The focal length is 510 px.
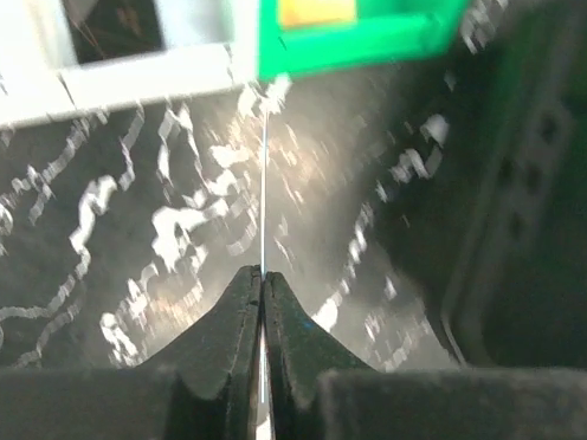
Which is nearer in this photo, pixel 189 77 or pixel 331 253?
pixel 189 77

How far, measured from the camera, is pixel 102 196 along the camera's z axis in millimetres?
322

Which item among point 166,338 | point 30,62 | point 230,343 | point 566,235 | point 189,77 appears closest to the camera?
point 230,343

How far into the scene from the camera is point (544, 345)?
0.729ft

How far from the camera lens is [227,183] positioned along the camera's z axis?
0.338 meters

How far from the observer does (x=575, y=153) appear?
8.77 inches

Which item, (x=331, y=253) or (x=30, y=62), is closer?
(x=30, y=62)

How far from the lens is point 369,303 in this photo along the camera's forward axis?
375 mm

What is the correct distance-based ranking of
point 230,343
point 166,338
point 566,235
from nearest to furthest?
point 230,343 < point 566,235 < point 166,338

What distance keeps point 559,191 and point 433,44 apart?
13.2 centimetres

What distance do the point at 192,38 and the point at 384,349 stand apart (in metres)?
0.255

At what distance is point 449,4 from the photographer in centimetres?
29.1

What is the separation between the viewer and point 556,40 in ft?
0.796

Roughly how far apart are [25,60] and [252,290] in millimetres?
194

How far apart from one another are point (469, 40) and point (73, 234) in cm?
29.5

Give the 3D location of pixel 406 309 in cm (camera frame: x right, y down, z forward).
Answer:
(8.3, 6.6, 38.2)

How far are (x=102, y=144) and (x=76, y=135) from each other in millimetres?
17

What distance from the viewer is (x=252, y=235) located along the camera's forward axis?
34.8 centimetres

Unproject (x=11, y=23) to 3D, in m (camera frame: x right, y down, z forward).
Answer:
(-0.131, -0.091, 0.229)

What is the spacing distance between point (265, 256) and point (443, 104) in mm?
161

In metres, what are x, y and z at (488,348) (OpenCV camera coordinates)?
(0.094, 0.062, 0.252)

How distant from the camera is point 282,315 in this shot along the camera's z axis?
106 mm
